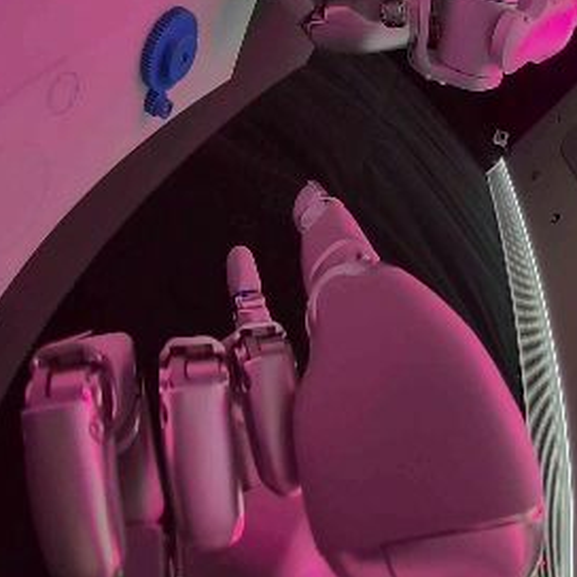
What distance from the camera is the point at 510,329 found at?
4.557 ft

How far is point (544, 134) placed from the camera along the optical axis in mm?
1906

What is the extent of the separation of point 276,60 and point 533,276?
1.97 meters

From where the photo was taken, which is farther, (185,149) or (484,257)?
(484,257)

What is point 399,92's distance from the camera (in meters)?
1.93

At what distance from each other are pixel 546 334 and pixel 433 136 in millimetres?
1405

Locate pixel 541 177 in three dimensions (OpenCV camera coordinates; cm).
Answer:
(213.0, -81.1, 177.2)

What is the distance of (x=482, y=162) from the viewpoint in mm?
2449

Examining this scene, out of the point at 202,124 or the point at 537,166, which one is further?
the point at 537,166

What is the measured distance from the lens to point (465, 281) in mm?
1252

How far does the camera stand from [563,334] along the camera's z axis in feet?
3.71

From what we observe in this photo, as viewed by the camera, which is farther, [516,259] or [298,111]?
[516,259]

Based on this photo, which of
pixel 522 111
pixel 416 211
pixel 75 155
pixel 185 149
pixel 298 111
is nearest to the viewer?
pixel 75 155

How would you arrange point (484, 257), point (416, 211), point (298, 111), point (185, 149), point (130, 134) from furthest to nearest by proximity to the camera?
point (484, 257) → point (416, 211) → point (298, 111) → point (185, 149) → point (130, 134)

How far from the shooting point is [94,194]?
9.51 inches

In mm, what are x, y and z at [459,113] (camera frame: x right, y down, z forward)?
(1666, -1442, 2352)

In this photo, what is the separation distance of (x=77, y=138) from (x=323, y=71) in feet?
4.63

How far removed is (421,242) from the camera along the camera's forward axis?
3.726 feet

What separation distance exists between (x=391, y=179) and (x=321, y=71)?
1.873ft

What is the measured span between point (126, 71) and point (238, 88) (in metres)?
0.28

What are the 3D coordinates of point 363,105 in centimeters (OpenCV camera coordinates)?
(38.7, -79.7, 139.3)

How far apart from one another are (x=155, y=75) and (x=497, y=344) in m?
1.62

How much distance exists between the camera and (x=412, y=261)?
3.429 ft
